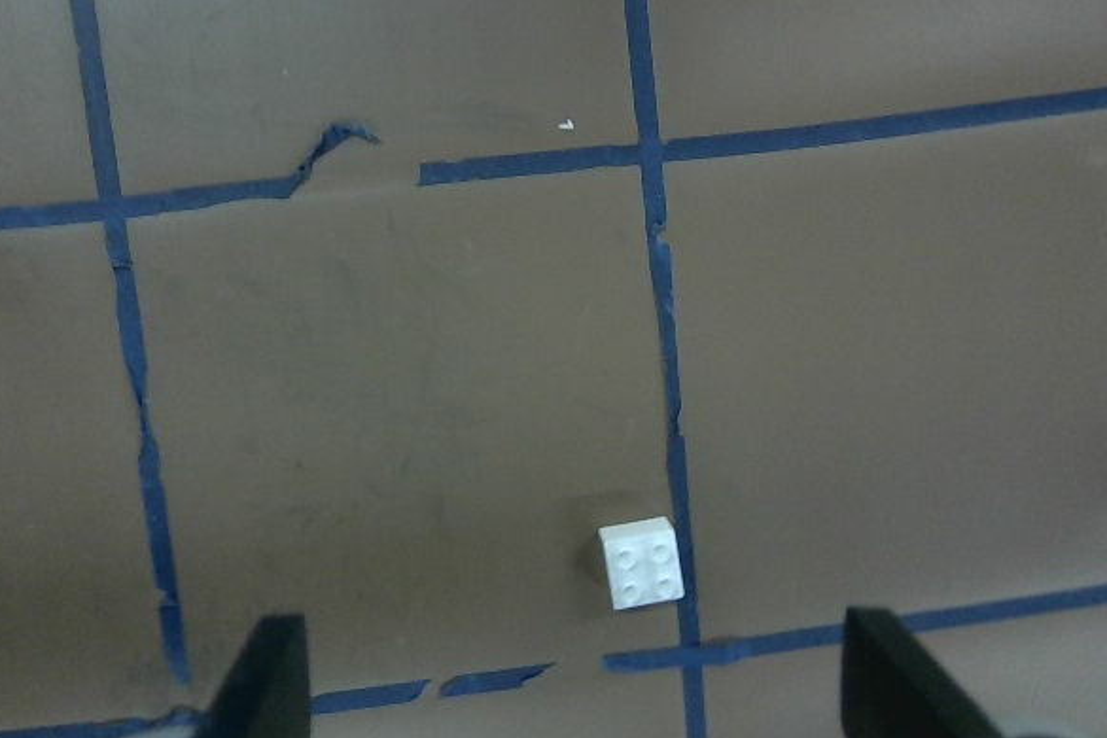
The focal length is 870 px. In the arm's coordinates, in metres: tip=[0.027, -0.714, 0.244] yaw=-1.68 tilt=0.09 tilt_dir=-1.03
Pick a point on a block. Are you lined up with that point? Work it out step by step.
Block: at (642, 547)
Spot straight below the gripper: (498, 423)
Gap right in the picture ≈ 0.061 m
Gap up in the picture ≈ -0.054 m
Picture right, in the arm's axes = (cos(yaw), sin(yaw)) = (cos(-1.68), sin(-1.68)) = (-0.109, -0.994)
Picture up, in the arm's axes = (-sin(yaw), cos(yaw)) = (0.994, -0.109)
Move = gap right × picture right + gap up × picture up = 0.061 × (-0.109, -0.994) + (-0.054) × (0.994, -0.109) = (-0.060, -0.055) m
New position = tip + move = (0.027, -0.714) + (-0.060, -0.055) = (-0.033, -0.769) m
Distance to move = √((-0.060)² + (-0.055)²) = 0.081 m
Lined up (within 0.02 m)? 0.081 ≥ 0.02, so no
